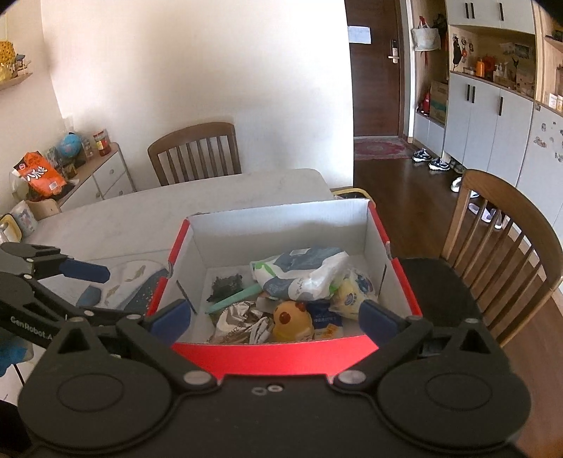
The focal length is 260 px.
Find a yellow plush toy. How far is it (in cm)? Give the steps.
Location: (292, 319)
Endpoints: (274, 322), (311, 319)
Apparent size = sqrt((311 - 274)^2 + (322 - 319)^2) = 37 px
Actual size ≈ 4.1 cm
Depth = focal length * actual size / apparent size = 260 * 4.1 / 37 = 28.8 cm
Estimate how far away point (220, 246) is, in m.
0.418
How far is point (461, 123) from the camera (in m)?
1.664
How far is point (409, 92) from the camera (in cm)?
232.6
